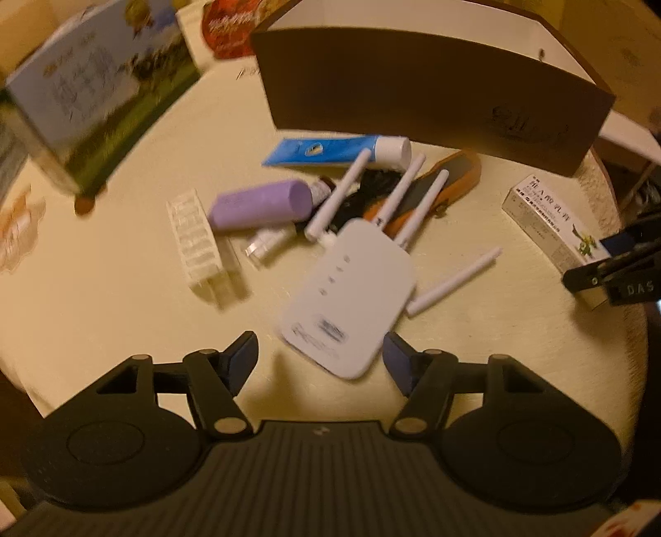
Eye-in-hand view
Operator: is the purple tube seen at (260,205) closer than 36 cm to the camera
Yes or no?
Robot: yes
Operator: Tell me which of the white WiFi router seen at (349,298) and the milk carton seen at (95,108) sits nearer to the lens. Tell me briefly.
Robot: The white WiFi router is closest.
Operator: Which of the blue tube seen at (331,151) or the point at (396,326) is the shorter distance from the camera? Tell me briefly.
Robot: The point at (396,326), it seems.
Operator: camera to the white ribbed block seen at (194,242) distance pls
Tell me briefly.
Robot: Close to 20.2 cm.
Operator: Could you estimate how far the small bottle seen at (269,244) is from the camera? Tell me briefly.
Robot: 22.3 cm or so.
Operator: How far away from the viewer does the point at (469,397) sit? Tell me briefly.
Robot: Its depth is about 16.6 cm.
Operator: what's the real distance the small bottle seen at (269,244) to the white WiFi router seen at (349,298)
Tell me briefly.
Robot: Around 8.9 cm.
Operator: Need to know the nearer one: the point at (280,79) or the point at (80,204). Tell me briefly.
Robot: Closer: the point at (280,79)
